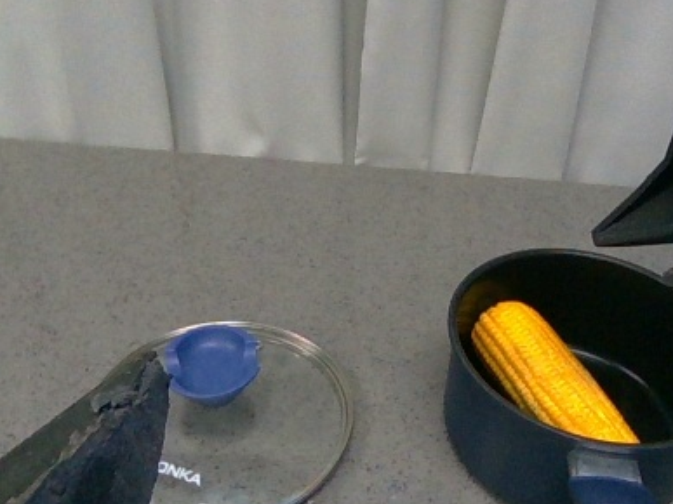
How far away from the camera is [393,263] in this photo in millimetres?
596

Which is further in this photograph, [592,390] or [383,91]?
[383,91]

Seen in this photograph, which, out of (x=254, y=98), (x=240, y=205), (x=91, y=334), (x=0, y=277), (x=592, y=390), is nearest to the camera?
(x=592, y=390)

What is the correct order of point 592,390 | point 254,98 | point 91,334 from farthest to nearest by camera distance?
point 254,98
point 91,334
point 592,390

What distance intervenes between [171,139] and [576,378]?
520mm

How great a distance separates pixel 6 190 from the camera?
68.1 cm

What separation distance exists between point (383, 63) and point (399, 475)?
40.0cm

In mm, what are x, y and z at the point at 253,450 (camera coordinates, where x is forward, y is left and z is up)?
(420, 49, -119)

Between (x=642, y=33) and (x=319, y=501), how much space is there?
20.24 inches

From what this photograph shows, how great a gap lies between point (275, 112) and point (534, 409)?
0.441m

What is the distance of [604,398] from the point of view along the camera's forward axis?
1.266 ft

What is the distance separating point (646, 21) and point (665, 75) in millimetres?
58

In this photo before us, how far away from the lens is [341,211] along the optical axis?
2.185 feet

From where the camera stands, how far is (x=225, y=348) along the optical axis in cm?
42.9

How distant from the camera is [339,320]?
52.9 cm

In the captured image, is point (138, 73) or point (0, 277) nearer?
point (0, 277)

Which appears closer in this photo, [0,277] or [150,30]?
[0,277]

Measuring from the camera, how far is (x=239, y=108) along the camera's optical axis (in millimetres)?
731

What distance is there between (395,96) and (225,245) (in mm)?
226

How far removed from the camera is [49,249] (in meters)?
0.603

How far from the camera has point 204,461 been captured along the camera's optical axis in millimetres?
414

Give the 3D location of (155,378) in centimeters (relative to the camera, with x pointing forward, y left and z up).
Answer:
(9.5, 2.4, -1.7)

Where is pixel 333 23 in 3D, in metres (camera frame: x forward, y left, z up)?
(0.660, 0.003, 0.217)
